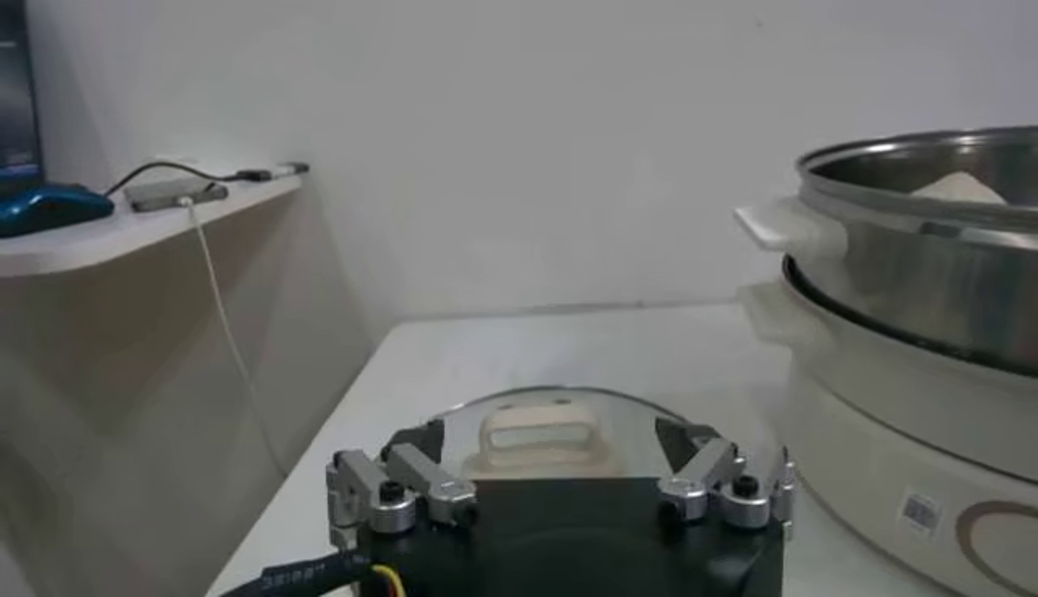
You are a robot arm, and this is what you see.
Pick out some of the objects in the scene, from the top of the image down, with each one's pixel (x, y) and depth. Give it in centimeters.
- gray power bank: [164, 195]; 49.1 cm
- blue computer mouse: [49, 206]; 43.4 cm
- white wall shelf: [98, 242]; 38.8 cm
- stainless steel steamer pot: [952, 279]; 23.8 cm
- glass pot lid: [547, 432]; 38.7 cm
- white electric cooker: [925, 455]; 27.2 cm

